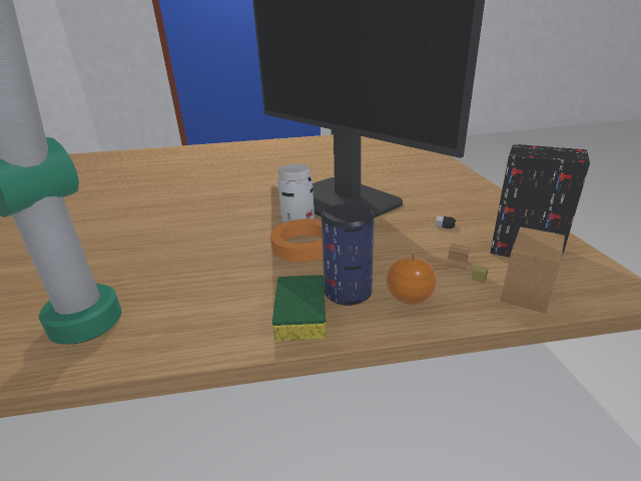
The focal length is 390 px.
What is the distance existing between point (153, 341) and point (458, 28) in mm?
558

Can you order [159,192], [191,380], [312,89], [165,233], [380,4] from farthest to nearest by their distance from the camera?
[159,192] > [312,89] > [165,233] > [380,4] > [191,380]

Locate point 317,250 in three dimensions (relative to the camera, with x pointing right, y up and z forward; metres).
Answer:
(-0.004, -0.015, 0.618)

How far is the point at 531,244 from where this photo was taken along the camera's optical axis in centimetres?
49.0

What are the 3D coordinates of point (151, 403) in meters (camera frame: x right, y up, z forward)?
(-0.490, -0.473, 1.136)

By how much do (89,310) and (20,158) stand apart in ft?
0.62

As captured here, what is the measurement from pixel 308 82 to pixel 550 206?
1.631ft

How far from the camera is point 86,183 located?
100.2 cm

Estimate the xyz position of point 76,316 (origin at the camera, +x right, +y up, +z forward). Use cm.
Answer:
(-29.0, -9.0, 46.5)

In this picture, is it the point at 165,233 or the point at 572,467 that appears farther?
the point at 572,467

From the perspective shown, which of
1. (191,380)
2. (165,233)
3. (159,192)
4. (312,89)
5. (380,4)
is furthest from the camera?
(159,192)

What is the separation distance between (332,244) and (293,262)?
15.8cm

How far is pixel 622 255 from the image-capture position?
1.74 metres

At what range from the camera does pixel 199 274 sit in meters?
0.60

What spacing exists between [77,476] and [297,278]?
0.88 meters

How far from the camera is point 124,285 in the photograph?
0.58 meters

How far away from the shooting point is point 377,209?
763mm

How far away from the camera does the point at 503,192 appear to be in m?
0.57

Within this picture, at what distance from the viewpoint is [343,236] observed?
1.531ft

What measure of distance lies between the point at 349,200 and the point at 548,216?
0.37m

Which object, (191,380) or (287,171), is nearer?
(191,380)

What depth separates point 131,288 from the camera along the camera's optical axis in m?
0.58
